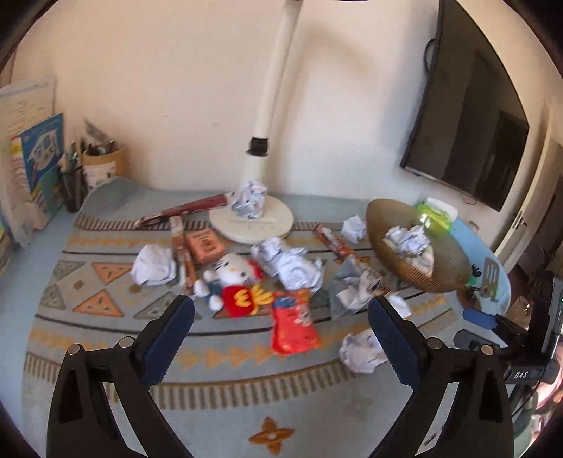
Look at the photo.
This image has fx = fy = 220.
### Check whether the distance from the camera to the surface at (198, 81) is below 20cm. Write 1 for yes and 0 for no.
0

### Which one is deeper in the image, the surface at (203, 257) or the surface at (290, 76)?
surface at (290, 76)

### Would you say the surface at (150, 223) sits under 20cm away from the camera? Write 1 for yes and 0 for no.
0

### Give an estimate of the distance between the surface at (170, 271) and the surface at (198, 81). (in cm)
33.5

